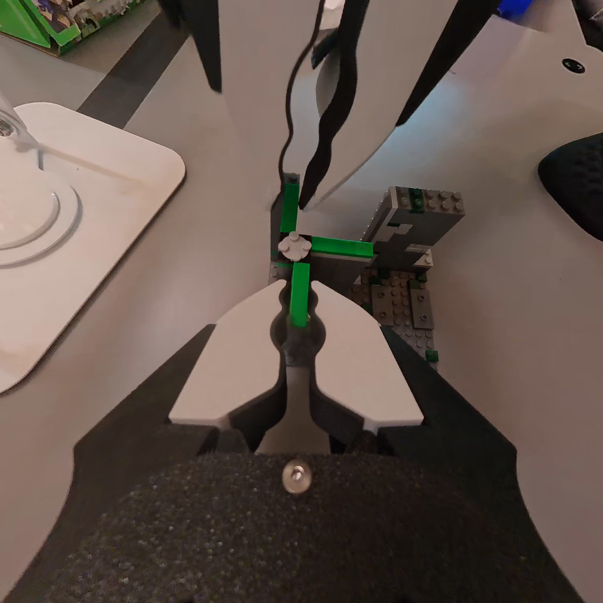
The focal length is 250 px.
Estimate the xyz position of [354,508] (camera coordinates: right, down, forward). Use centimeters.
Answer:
(0.9, 3.7, 4.5)

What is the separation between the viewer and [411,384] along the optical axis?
0.240 feet

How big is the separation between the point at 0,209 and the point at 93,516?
24.8 centimetres

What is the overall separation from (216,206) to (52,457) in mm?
200

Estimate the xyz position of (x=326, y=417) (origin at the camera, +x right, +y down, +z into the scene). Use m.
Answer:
(0.007, 0.033, 0.072)

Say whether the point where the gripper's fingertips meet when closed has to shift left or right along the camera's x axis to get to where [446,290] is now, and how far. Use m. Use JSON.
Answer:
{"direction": "right", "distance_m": 0.125}

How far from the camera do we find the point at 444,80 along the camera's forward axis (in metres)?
0.325

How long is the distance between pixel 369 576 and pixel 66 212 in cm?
26.6

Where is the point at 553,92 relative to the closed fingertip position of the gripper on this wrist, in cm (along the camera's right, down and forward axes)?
(34.2, -27.3, 19.8)

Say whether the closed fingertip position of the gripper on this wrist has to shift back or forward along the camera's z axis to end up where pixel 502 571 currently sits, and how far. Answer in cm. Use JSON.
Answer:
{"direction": "back", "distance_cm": 10.5}

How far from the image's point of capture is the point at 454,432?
0.061 meters

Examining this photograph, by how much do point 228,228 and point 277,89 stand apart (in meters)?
0.142

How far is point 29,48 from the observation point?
26.1cm

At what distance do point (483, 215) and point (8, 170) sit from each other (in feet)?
1.358

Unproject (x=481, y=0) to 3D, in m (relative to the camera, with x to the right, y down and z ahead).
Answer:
(0.051, -0.085, 0.072)

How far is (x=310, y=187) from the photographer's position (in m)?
0.120

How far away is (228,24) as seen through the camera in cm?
6.8

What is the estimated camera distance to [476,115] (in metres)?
0.306

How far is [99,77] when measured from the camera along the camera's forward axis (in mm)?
258

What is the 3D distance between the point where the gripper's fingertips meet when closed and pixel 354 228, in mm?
112

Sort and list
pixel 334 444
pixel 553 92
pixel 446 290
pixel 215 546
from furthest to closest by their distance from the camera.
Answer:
1. pixel 553 92
2. pixel 446 290
3. pixel 334 444
4. pixel 215 546

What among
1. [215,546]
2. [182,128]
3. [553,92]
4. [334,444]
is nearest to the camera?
[215,546]

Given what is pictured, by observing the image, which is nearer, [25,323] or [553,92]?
[25,323]

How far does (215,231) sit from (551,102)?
46.7 cm

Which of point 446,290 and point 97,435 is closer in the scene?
point 97,435

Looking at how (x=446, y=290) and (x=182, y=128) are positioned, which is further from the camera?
(x=182, y=128)

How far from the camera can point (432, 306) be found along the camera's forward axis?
208 mm
